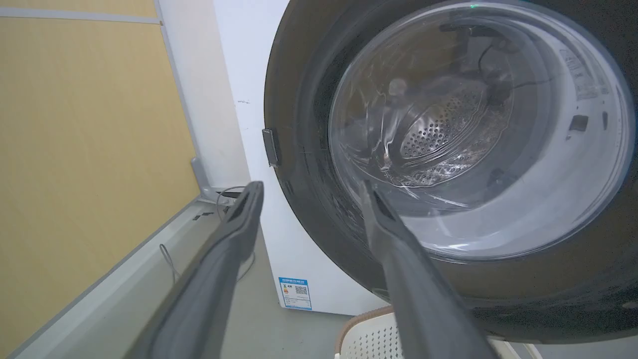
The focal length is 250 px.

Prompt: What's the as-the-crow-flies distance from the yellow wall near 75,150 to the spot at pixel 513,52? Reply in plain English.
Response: Roughly 0.962 m.

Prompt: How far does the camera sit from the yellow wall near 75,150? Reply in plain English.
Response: Its depth is about 0.623 m.

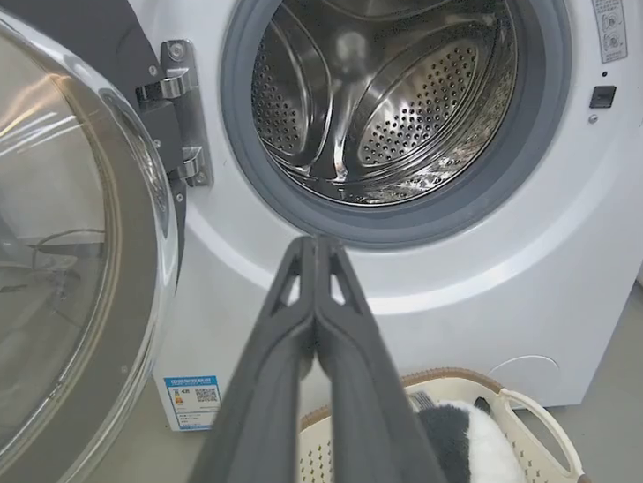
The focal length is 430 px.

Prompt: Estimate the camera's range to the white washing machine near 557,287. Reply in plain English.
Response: It's roughly 0.510 m from the lens.

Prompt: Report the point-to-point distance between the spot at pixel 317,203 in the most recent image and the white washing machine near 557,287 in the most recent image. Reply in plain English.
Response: Roughly 0.304 m.

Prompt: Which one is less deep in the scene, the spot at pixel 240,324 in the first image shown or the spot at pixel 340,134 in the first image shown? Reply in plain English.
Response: Going with the spot at pixel 340,134 in the first image shown.

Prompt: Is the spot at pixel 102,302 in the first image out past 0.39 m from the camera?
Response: Yes

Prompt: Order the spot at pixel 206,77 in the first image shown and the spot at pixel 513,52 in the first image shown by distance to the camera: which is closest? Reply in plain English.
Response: That's the spot at pixel 513,52 in the first image shown.

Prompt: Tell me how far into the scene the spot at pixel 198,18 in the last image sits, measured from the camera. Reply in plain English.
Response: It's roughly 0.364 m from the lens.

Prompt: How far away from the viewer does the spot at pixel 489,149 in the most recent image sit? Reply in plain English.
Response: 0.472 m from the camera.

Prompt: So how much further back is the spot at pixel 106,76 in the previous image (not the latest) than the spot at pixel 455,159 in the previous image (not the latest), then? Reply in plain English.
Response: Approximately 0.286 m.

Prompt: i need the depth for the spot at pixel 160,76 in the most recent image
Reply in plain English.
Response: Roughly 0.342 m from the viewpoint.

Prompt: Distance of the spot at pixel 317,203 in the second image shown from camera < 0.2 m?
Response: No

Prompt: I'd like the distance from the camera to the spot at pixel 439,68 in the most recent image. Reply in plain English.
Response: About 0.673 m.

